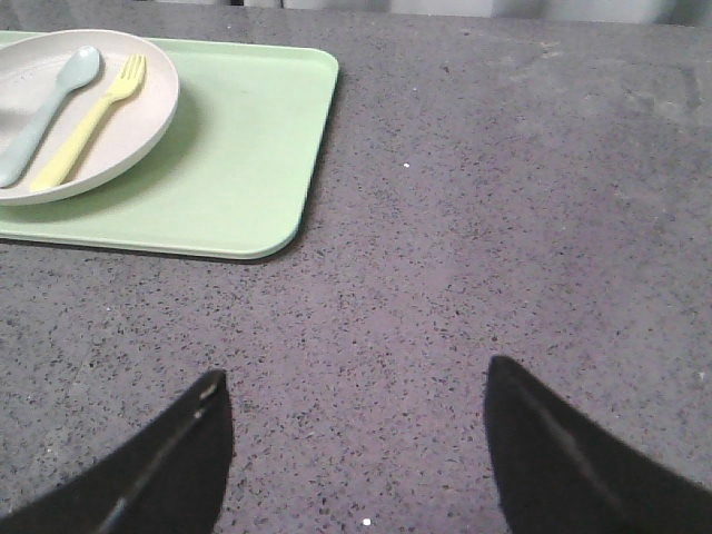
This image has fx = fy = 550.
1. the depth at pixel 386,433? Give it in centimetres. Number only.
28.5
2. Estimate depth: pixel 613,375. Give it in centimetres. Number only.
30.7
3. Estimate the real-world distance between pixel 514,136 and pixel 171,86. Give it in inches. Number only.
11.5
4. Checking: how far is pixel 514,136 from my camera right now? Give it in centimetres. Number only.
45.6
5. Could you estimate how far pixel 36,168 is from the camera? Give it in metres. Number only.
0.428
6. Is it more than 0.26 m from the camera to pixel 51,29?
yes
